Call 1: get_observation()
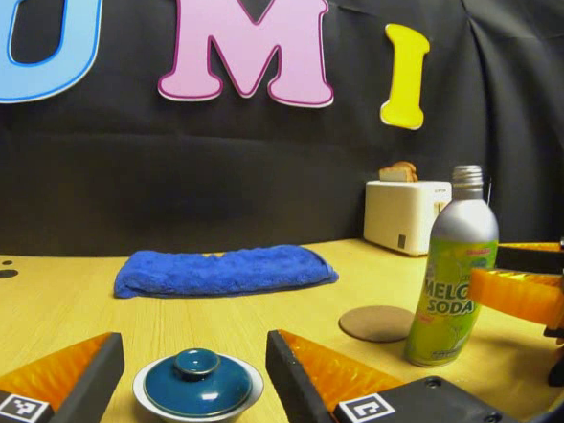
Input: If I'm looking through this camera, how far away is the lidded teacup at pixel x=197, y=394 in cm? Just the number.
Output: 12.2
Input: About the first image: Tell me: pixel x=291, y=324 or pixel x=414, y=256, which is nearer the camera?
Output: pixel x=291, y=324
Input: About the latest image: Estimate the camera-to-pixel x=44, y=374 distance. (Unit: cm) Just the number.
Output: 7.5
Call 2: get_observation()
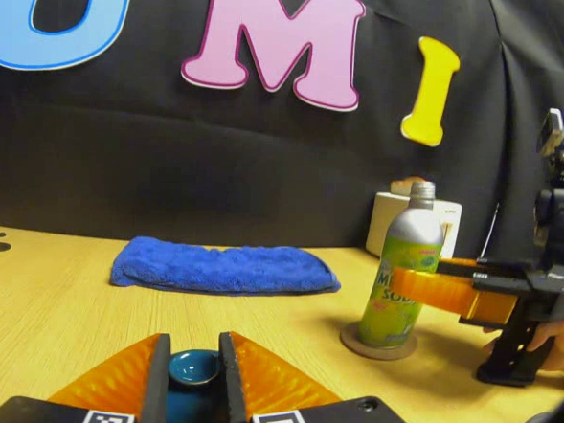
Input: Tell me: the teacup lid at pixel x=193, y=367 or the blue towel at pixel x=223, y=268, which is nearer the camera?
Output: teacup lid
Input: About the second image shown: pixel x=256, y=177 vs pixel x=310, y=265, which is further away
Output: pixel x=256, y=177
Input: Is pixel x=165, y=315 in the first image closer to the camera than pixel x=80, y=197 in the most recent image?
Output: yes
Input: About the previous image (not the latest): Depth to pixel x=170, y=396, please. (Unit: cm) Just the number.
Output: 11.8
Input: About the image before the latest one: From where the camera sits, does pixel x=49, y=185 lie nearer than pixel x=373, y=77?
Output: yes
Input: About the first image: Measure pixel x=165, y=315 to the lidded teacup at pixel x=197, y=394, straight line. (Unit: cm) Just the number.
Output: 21.4
